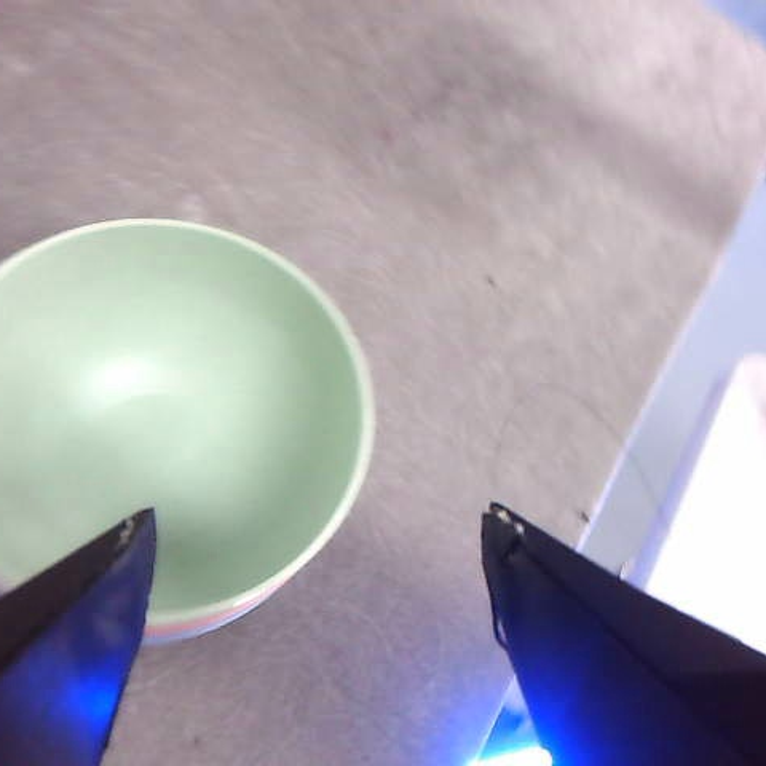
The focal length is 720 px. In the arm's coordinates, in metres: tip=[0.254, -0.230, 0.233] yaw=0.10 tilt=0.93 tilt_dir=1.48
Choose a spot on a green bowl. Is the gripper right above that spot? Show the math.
Green bowl: at (142, 422)
Spot straight below the gripper: (200, 720)
Gap right in the picture ≈ -0.039 m
Gap up in the picture ≈ 0.123 m
Picture right, in the arm's axes = (cos(yaw), sin(yaw)) = (cos(0.10), sin(0.10)) = (0.995, 0.100)
Picture up, in the arm's axes = (-sin(yaw), cos(yaw)) = (-0.100, 0.995)
Move = gap right × picture right + gap up × picture up = -0.039 × (0.995, 0.100) + 0.123 × (-0.100, 0.995) = (-0.051, 0.118) m
Target = tip + move = (0.254, -0.230) + (-0.051, 0.118) = (0.203, -0.112) m
Distance to move = √((-0.051)² + 0.118²) = 0.129 m
Lined up (within 0.02 m)? 0.129 ≥ 0.02, so no
